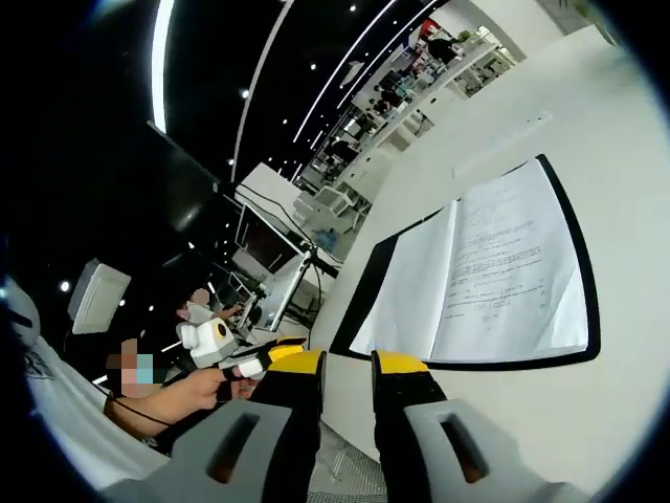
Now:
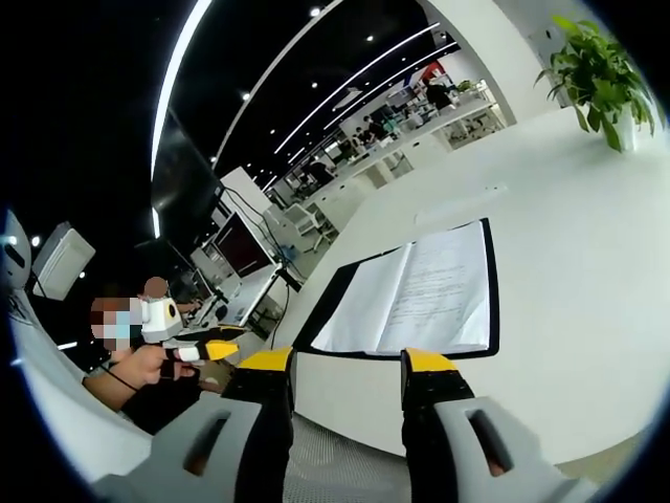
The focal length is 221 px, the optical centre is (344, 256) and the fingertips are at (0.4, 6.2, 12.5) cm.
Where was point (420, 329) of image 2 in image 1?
[490, 324]
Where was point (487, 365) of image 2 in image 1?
[587, 374]
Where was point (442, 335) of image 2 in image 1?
[522, 333]
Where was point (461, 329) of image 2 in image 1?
[552, 322]
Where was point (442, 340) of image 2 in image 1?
[524, 340]
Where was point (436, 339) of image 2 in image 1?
[514, 338]
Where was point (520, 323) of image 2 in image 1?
[622, 302]
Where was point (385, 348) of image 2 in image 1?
[443, 353]
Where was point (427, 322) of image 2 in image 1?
[499, 312]
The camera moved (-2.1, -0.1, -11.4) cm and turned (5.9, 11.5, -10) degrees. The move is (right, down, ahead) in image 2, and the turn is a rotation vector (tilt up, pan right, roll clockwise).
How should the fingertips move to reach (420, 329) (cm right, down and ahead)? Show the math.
Match in image 1: (490, 324)
Lens distortion: too large to triangulate
Depth ~ 31.8 cm
Right of the camera ~ 11.9 cm
Down from the camera ~ 11.4 cm
From the fingertips = (right, down, depth) - fingertips = (11.9, 11.4, 31.8) - (0.4, 6.2, 12.5) = (11.5, 5.2, 19.3) cm
Is that point where the fingertips would close? no
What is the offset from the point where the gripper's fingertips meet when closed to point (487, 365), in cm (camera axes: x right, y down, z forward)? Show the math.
Match in image 1: (587, 374)
Lens distortion: too large to triangulate
Depth ~ 20.7 cm
Right of the camera ~ 17.7 cm
Down from the camera ~ 13.5 cm
From the fingertips = (right, down, depth) - fingertips = (17.7, 13.5, 20.7) - (0.4, 6.2, 12.5) = (17.3, 7.3, 8.2) cm
Is that point where the fingertips would close? no
